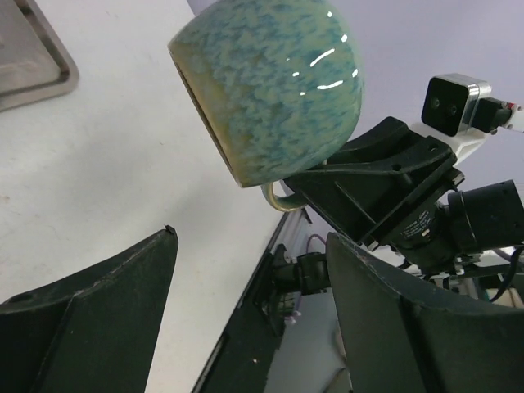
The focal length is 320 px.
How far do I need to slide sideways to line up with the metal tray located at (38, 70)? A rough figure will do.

left: 11 inches

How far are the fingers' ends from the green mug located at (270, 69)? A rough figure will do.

approx. 3 inches

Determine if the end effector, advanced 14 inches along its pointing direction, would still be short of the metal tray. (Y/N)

N

